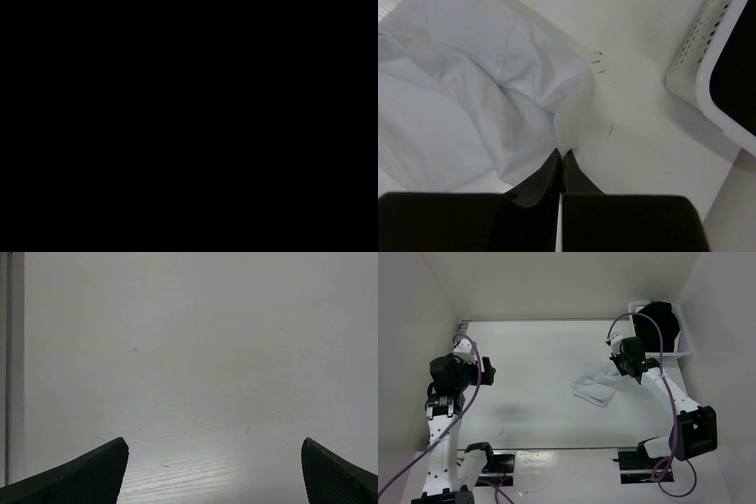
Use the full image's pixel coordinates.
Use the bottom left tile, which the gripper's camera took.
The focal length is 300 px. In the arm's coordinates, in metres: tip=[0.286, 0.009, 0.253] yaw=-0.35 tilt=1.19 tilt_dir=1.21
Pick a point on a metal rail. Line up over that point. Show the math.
Metal rail: pixel (9, 360)
Where the gripper would land: (214, 481)
Offset right in the picture: about -0.297 m
Offset up in the picture: about 0.165 m
Picture right, in the arm's axes = (cos(yaw), sin(yaw)) = (cos(-0.35), sin(-0.35)) = (0.939, -0.343)
Picture up, in the arm's axes = (-sin(yaw), cos(yaw)) = (0.343, 0.939)
Move = offset right * picture right + offset up * picture up = -0.297 * (0.939, -0.343) + 0.165 * (0.343, 0.939) = (-0.222, 0.257) m
New position = tip + move = (0.286, 0.009) + (-0.222, 0.257) = (0.064, 0.266) m
Length of the move = sqrt((-0.222)^2 + 0.257^2) = 0.340 m
Lined up before moving (within 0.02 m)? 0.340 >= 0.02, so no
